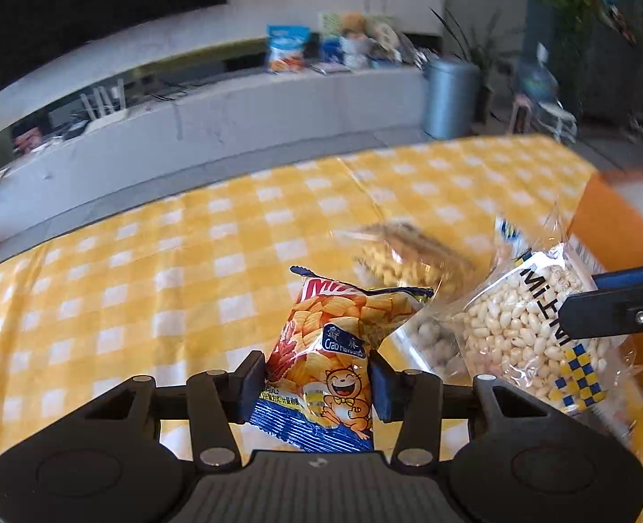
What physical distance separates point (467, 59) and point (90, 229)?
1.98 m

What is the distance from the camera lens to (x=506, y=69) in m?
1.79

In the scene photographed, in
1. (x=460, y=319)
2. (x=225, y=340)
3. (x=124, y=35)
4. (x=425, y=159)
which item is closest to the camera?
(x=460, y=319)

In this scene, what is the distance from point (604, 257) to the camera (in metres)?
0.22

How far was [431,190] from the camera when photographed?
0.41 meters

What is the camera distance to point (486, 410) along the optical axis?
0.236 feet

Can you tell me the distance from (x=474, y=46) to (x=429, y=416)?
7.260ft

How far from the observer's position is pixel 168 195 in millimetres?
1204

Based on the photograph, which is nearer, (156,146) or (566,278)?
(566,278)

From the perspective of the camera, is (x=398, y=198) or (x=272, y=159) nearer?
(x=398, y=198)

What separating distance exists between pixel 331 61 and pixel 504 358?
64.34 inches

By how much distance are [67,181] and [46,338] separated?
1245mm

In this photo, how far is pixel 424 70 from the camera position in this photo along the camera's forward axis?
4.497 feet

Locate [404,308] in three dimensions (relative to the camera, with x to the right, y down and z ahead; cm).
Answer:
(3.7, 2.1, 14.4)

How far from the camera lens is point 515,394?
0.08m

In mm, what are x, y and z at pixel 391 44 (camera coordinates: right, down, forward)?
(348, -1086, 1402)

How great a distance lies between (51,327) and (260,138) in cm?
125.7

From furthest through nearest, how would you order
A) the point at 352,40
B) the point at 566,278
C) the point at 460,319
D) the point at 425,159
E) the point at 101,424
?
the point at 352,40 > the point at 425,159 > the point at 460,319 > the point at 566,278 > the point at 101,424

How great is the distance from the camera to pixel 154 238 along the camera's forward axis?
14.23 inches

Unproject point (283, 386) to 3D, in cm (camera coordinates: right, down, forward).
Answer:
(-1.6, 5.2, 13.2)

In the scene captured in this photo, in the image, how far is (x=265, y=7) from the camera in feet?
3.90

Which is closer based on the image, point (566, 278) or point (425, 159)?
point (566, 278)

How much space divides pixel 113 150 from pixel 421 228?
130.3 cm
